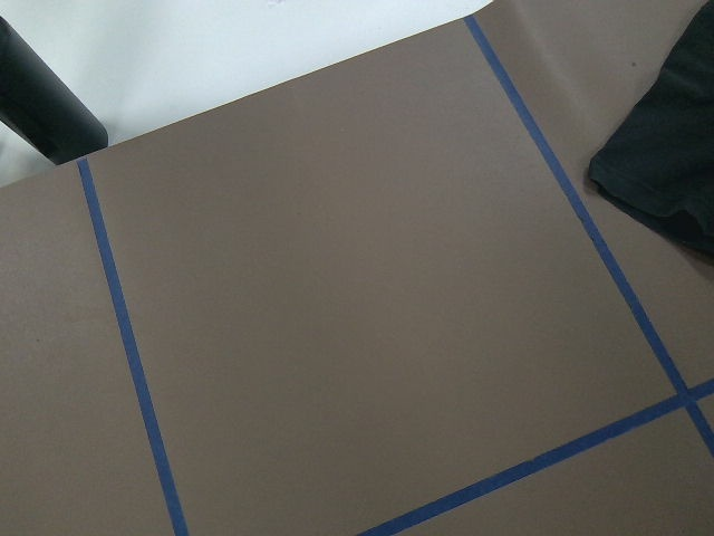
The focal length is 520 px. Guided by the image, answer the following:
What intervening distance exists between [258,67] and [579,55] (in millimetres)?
364

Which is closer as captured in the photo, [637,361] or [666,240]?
[637,361]

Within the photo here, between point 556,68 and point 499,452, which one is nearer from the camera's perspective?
point 499,452

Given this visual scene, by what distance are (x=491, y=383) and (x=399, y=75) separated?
0.992 ft

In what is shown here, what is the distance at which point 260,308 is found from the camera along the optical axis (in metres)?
0.448

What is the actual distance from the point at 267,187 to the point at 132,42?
0.340 m

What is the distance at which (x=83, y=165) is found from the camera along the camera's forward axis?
495 mm

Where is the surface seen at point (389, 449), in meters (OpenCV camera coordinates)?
(0.026, 0.141, 0.410)

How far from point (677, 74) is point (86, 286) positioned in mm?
582

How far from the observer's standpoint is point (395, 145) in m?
0.486

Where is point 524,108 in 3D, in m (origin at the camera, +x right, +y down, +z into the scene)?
(0.158, -0.153, 0.489)

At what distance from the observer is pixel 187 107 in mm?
623

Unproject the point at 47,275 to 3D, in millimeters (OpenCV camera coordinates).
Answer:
(-279, 4, 466)

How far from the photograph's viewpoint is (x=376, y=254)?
0.458m

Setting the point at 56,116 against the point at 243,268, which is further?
the point at 56,116

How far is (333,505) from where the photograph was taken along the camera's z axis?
401 millimetres

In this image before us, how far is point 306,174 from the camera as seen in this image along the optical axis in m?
0.483

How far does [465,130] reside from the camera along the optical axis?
1.597 ft

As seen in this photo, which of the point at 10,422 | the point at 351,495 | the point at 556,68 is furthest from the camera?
the point at 556,68

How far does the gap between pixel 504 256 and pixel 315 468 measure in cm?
23.7

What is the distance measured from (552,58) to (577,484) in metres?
0.385

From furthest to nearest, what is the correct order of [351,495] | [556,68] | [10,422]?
[556,68] → [10,422] → [351,495]

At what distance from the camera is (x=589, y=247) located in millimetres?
448
